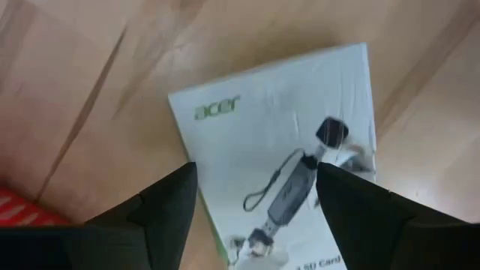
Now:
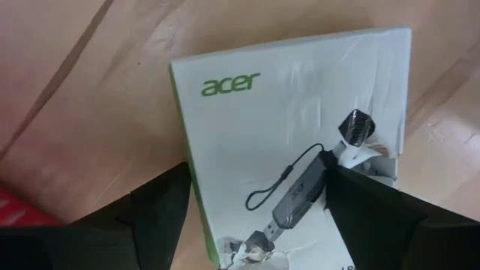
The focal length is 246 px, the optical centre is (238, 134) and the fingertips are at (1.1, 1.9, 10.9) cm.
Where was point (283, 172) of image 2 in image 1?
[272, 176]
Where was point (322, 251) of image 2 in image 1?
[315, 244]
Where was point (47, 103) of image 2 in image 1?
[76, 138]
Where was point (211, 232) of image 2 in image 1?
[218, 231]
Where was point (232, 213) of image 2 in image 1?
[233, 214]
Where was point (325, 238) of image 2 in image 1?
[317, 232]
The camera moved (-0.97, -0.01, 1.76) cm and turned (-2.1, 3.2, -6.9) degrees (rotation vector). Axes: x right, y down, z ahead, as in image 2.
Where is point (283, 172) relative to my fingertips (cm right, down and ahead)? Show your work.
Same point in image 1: (272, 176)
Lens distortion: small
With the camera's turn undone = (272, 176) rotated by (2.1, -3.2, 6.9) degrees = (253, 169)
Shift in x = 253 - 283 = -30 px
Pixels from centre = 253 - 238 = 15 px
Depth = (focal length · move right - pixels from centre · move ahead) / shift = (246 · (-0.97) - 15 · 1.76) / (-30) = (-238.62 - 26.4) / (-30) = -265.02 / (-30) = 8.8 cm
Right of the camera = (x - centre x) · depth / focal length = (283 - 238) · 8.8 / 246 = 1.6 cm
Down from the camera = (y - centre y) · depth / focal length = (172 - 134) · 8.8 / 246 = 1.4 cm
From the fingertips = (right, down, depth) - fingertips = (1.6, 1.4, 8.8) - (1.1, 1.9, 10.9) = (0.5, -0.5, -2.1) cm
If I closed now, would that point be between the fingertips? maybe
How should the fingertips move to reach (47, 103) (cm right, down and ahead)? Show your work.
Same point in image 1: (76, 138)
Lens distortion: small, but there's too little parallax to triangulate reliably
Depth by eye ≈ 9.0 cm
Right of the camera = (x - centre x) · depth / focal length = (47 - 238) · 9.0 / 246 = -7.0 cm
Down from the camera = (y - centre y) · depth / focal length = (103 - 134) · 9.0 / 246 = -1.1 cm
From the fingertips = (right, down, depth) - fingertips = (-7.0, -1.1, 9.0) - (1.1, 1.9, 10.9) = (-8.1, -3.0, -1.9) cm
If I closed now, would that point be between the fingertips? no
